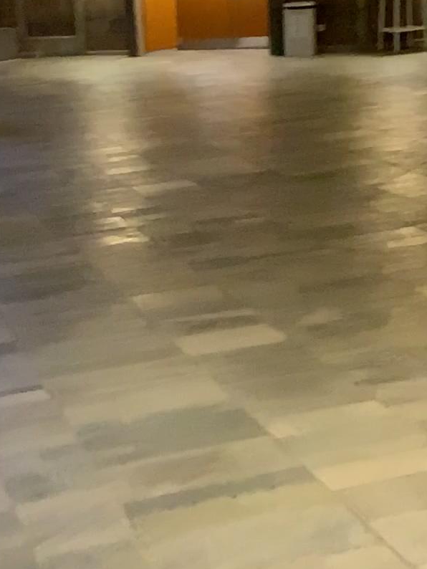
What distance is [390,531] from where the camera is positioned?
10.4 feet

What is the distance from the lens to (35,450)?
3.78 meters

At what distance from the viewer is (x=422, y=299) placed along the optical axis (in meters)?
5.03

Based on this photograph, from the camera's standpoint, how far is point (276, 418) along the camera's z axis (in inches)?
156

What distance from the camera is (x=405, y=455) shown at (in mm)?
3631
